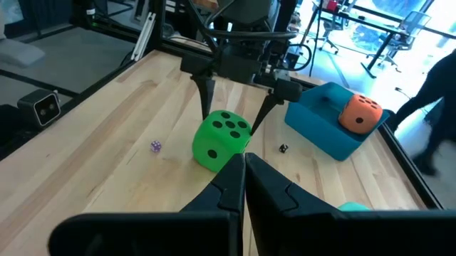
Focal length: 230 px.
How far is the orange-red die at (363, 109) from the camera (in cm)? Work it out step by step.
Actual span: about 9.5 cm
Edge pixels: (350, 130), (371, 99)
Span in the image = sqrt((371 - 350)^2 + (130 - 99)^2) = 37 px
Distance = focal length * actual span / span in the image = 230 * 9.5 / 37 = 59.1 cm
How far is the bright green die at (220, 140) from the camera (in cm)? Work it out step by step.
Actual span: about 10.3 cm
Edge pixels: (205, 166), (236, 114)
Span in the image = sqrt((236 - 205)^2 + (166 - 114)^2) = 61 px
Distance = focal length * actual span / span in the image = 230 * 10.3 / 61 = 38.8 cm
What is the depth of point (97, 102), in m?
0.465
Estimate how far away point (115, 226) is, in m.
0.033
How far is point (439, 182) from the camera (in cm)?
206.7
